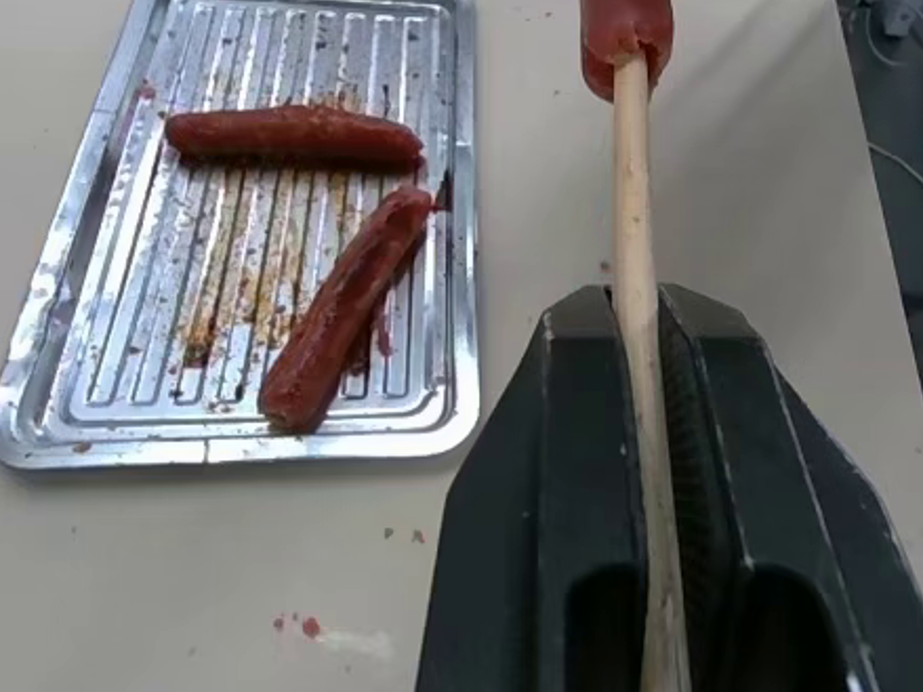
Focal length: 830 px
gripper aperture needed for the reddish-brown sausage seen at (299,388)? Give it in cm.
Around 1.9 centimetres, I'd say.
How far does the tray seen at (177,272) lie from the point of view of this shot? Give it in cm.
It's about 26.6 centimetres away.
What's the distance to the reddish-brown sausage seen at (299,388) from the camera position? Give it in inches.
Roughly 9.2 inches.
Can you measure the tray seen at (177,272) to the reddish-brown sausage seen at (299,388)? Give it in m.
That's roughly 0.067 metres.
